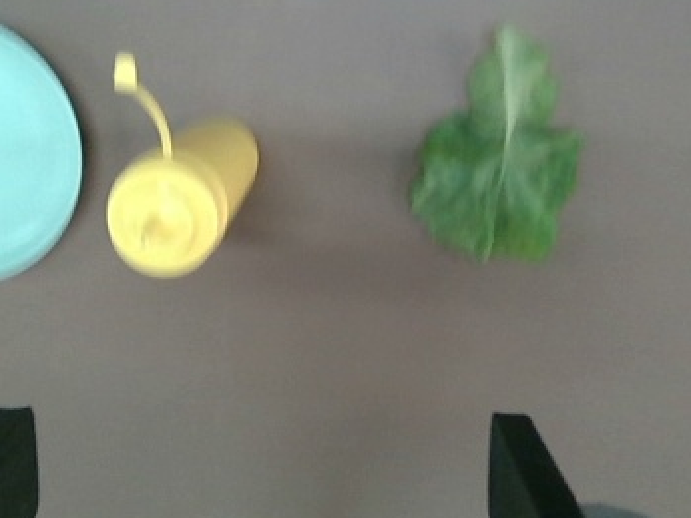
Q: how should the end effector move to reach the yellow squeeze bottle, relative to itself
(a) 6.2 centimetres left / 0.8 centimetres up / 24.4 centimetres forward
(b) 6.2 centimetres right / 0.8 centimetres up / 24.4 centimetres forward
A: (a) 6.2 centimetres left / 0.8 centimetres up / 24.4 centimetres forward
